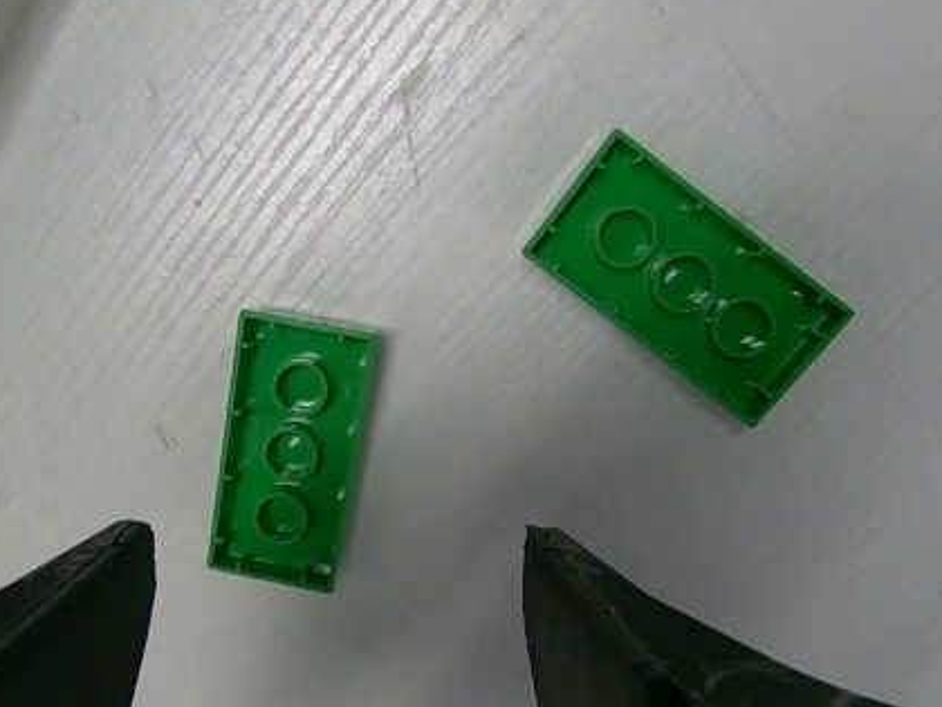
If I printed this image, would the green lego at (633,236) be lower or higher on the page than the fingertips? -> The green lego at (633,236) is higher in the image.
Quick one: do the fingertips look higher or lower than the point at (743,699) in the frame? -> The fingertips are higher in the frame.
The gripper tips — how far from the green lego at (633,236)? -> I estimate 98mm.
